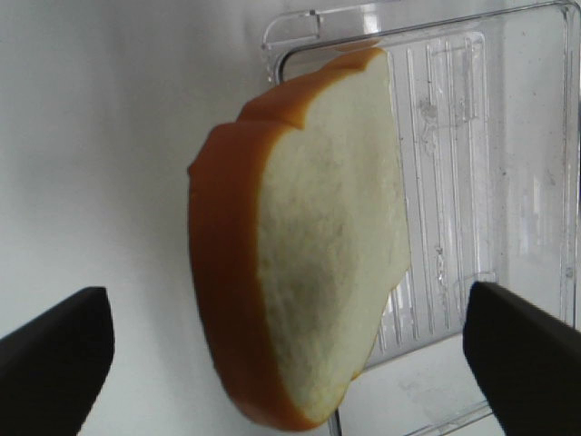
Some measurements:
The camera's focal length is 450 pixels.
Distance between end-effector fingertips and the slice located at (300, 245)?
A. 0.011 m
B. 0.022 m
B.
